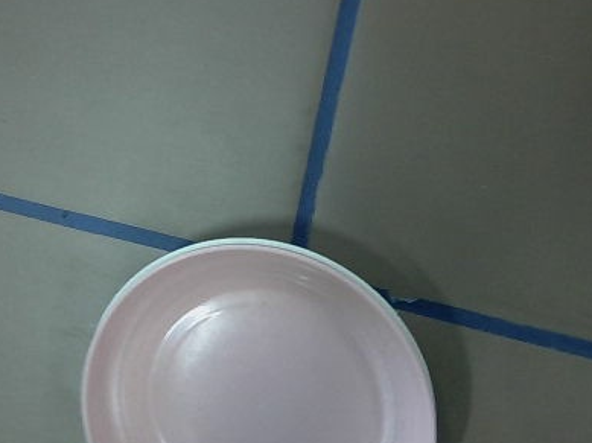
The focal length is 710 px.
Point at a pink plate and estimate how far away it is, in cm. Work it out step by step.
Position in the image: (257, 385)
Opposite edges: (84, 413), (434, 413)
Apparent size = 434 - 84 = 350 px
Actual size ~ 20.1 cm
Distance from the camera = focal length * actual size / apparent size = 710 * 20.1 / 350 = 40.8 cm
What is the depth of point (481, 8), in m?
0.354
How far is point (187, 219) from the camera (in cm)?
41.0
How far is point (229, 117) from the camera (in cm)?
39.1
